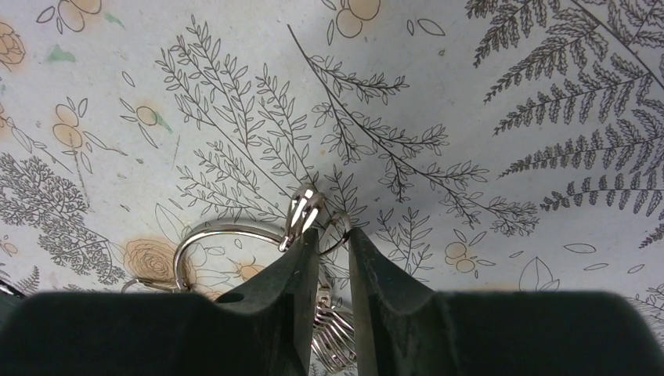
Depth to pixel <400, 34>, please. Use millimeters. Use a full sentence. The distance between the lens and pixel <400, 34> is 106 mm.
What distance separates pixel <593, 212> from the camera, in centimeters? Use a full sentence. From the lens, pixel <593, 212> is about 13.0 cm away.
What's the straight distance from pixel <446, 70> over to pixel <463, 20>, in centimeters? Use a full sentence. From pixel <446, 70> to pixel <463, 20> it is 1.5 cm.
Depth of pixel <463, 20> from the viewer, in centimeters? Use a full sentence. Pixel <463, 20> has a depth from the camera of 10.2 cm.
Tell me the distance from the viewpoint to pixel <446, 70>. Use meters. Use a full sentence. Seen from the camera, pixel <446, 70> lies at a depth of 0.110 m.
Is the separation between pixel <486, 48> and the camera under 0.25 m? Yep
